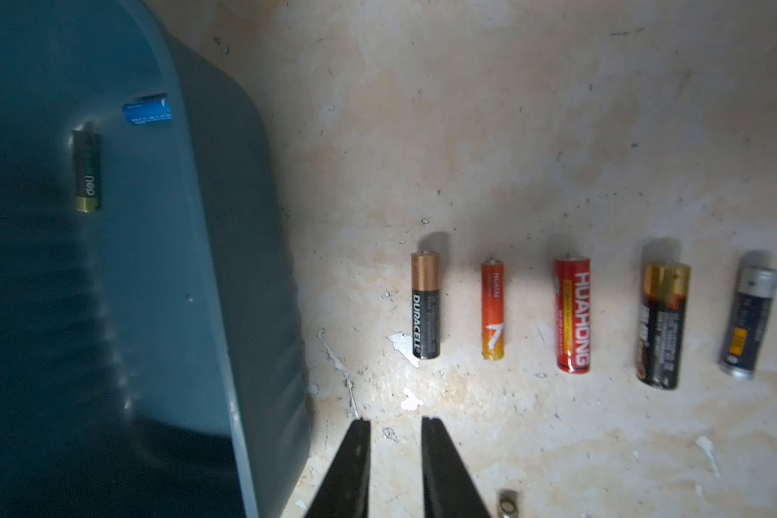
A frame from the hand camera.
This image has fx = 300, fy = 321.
### For alignment with the blue battery near <150, 109>, how much vertical motion in the tool frame does the gripper need, in metres? Return JSON. Use signs: + is down.
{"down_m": -0.085}

### how far do my fingers have to go to hit the orange battery near <491, 267>, each way
[metres] Return JSON. Positive means right and down and forward.
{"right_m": 0.044, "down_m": -0.026, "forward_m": 0.061}

### How far forward, along the gripper's axis, is the black-green battery near <87, 149> from the tips of the jaws, in metres? Return JSON.
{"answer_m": 0.122}

